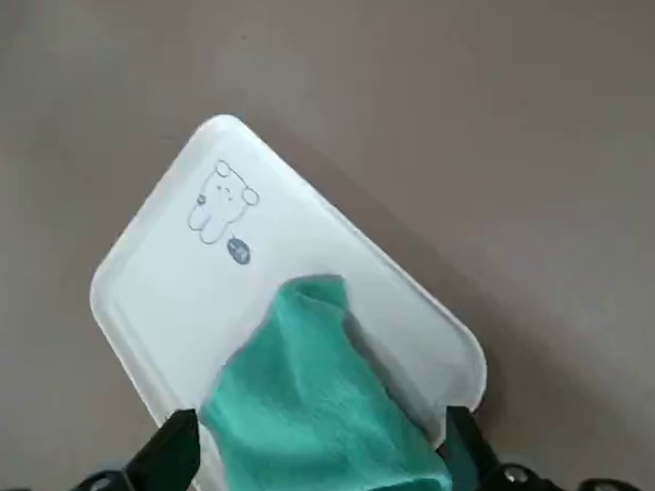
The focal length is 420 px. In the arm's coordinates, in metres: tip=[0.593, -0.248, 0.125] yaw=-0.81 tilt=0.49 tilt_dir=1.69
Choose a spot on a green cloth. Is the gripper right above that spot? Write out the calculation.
Green cloth: at (320, 417)
Where the gripper would land: (410, 379)
Gap right in the picture ~ -0.041 m
Gap up in the picture ~ -0.019 m
Picture right, in the arm's axes = (cos(yaw), sin(yaw)) = (cos(-0.81), sin(-0.81)) = (0.689, -0.724)
Picture up, in the arm's axes = (-sin(yaw), cos(yaw)) = (0.724, 0.689)
Move = gap right * picture right + gap up * picture up = -0.041 * (0.689, -0.724) + (-0.019) * (0.724, 0.689) = (-0.042, 0.017) m
Goal = tip + move = (0.593, -0.248) + (-0.042, 0.017) = (0.551, -0.231) m
Length of the move = sqrt((-0.042)**2 + 0.017**2) = 0.045 m
Lined up (within 0.02 m)? 0.045 >= 0.02, so no
